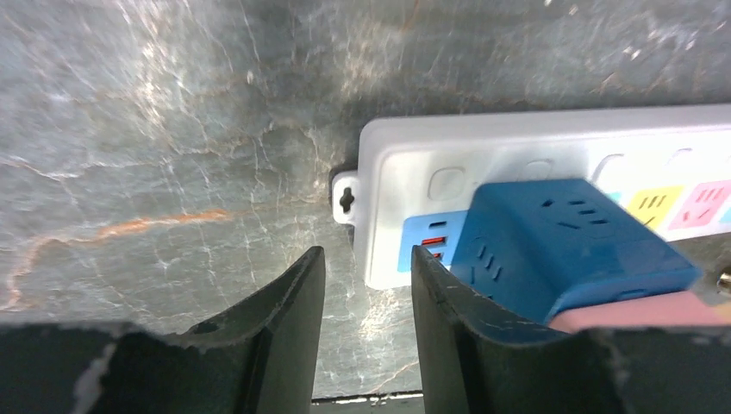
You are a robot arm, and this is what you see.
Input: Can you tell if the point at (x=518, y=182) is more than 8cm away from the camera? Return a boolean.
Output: true
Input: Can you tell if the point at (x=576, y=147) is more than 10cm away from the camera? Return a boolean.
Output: true
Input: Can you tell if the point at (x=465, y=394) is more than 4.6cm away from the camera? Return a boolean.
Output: true
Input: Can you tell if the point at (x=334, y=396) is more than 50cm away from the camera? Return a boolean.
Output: false
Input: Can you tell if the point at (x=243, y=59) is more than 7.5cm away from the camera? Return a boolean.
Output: true
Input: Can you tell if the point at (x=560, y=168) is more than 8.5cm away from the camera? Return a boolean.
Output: true
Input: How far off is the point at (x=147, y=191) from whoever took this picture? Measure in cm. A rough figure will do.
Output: roughly 15cm
